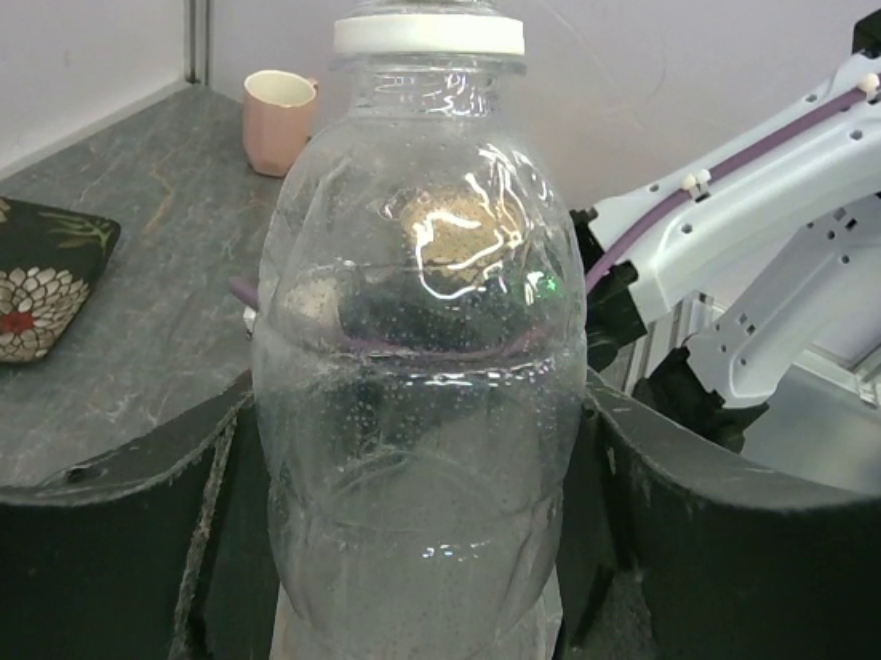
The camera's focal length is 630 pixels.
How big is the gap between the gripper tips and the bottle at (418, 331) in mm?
68 millimeters.
